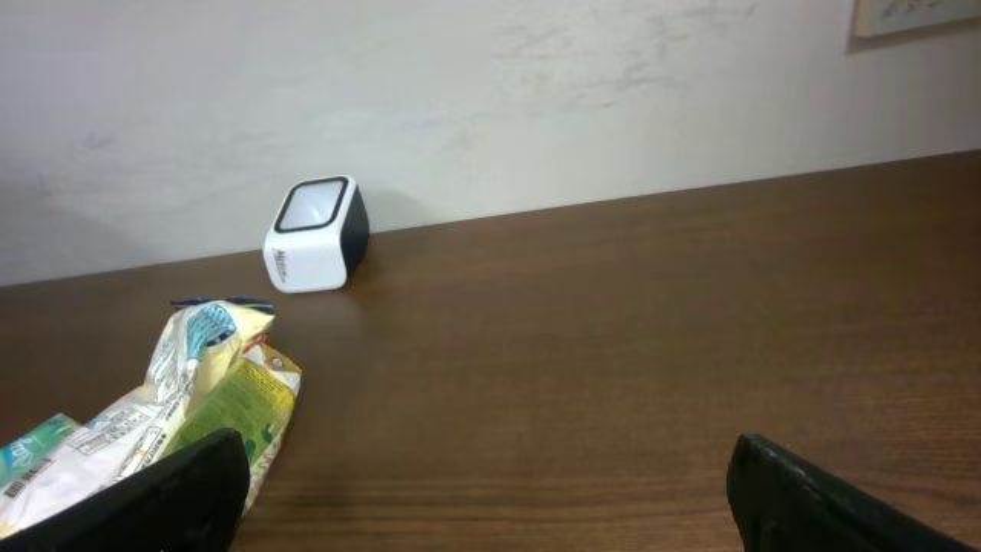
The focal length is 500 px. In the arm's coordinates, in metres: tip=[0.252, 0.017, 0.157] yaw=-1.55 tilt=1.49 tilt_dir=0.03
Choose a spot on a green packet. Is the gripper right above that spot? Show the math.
Green packet: pixel (32, 446)
Where the gripper would land: below the picture
Gap right in the picture ≈ -0.333 m
Gap up in the picture ≈ 0.164 m
Picture right, in the arm's axes = (cos(yaw), sin(yaw)) = (cos(-1.55), sin(-1.55)) = (0.021, -1.000)
Picture up, in the arm's axes = (-sin(yaw), cos(yaw)) = (1.000, 0.021)
Move = gap right × picture right + gap up × picture up = -0.333 × (0.021, -1.000) + 0.164 × (1.000, 0.021) = (0.157, 0.336) m
Target = tip + move = (0.252, 0.017) + (0.157, 0.336) = (0.409, 0.353) m
Length of the move = √(0.157² + 0.336²) = 0.371 m
Lined up (within 0.02 m)? 0.371 ≥ 0.02, so no
